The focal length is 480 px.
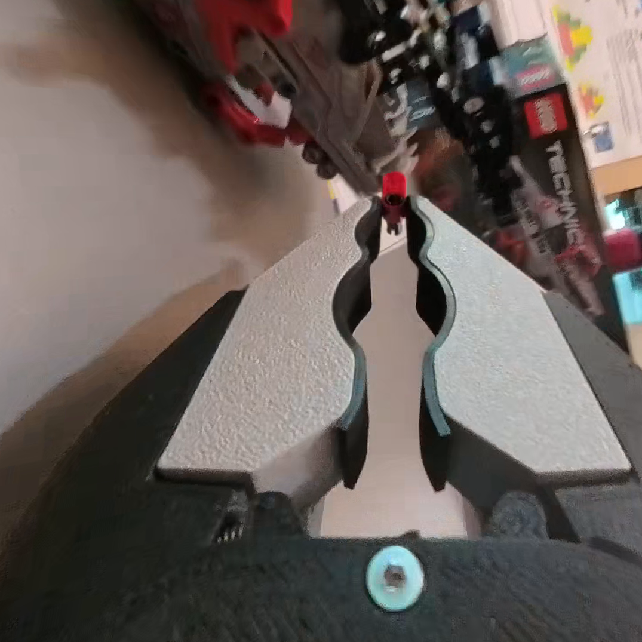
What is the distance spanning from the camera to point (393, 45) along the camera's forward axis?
0.12 metres

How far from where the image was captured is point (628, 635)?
47 mm

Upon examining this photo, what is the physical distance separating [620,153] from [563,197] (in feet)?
0.58

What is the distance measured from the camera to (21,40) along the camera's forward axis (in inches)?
4.18

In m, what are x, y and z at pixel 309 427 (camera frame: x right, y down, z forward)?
(-0.001, 0.014, 0.073)

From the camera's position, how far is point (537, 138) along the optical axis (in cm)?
35.3

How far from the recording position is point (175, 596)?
0.184 feet

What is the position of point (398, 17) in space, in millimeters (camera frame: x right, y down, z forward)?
(21, -84, 119)

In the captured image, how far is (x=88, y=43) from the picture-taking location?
121 mm

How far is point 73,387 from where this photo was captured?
10.9 centimetres

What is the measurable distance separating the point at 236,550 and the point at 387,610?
1.7 cm

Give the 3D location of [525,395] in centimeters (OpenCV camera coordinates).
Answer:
(3.2, 1.1, 7.2)

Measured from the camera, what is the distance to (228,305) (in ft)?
0.31

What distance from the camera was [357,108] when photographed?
14.4cm

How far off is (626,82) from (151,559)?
1.945 feet
